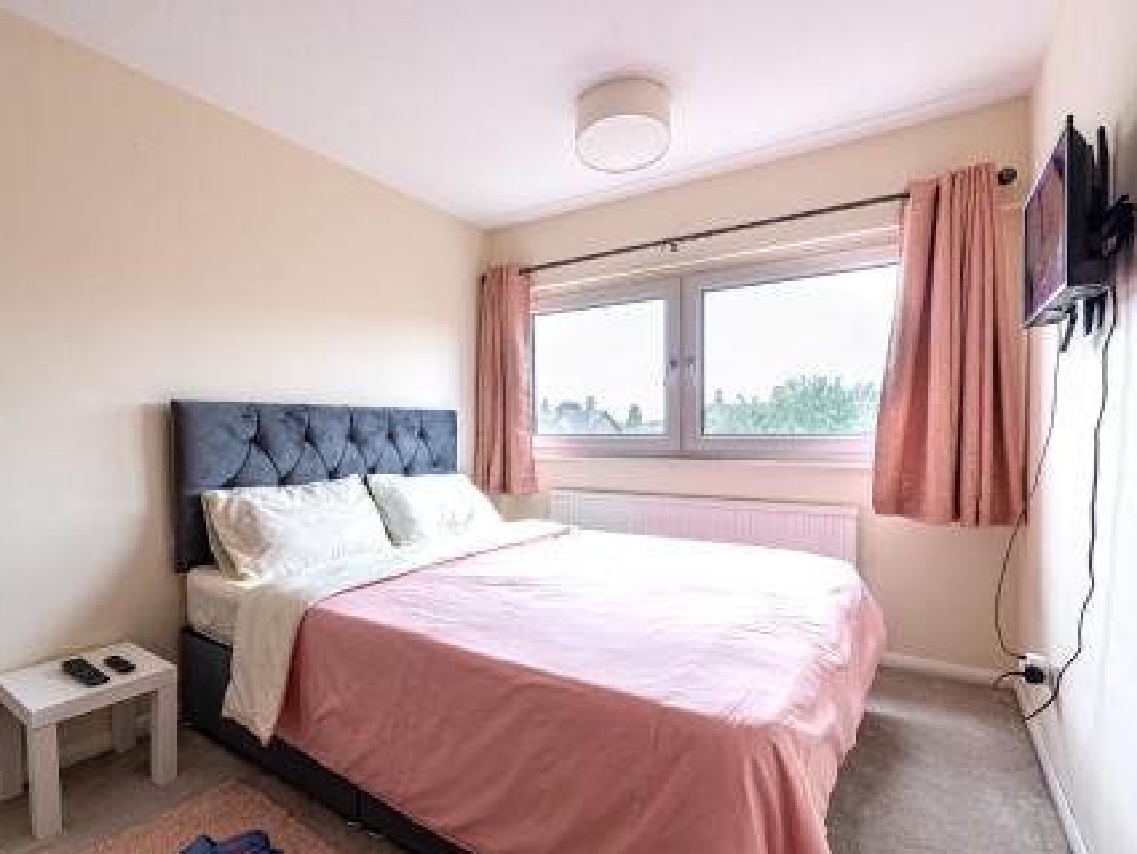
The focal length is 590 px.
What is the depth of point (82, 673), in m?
1.89
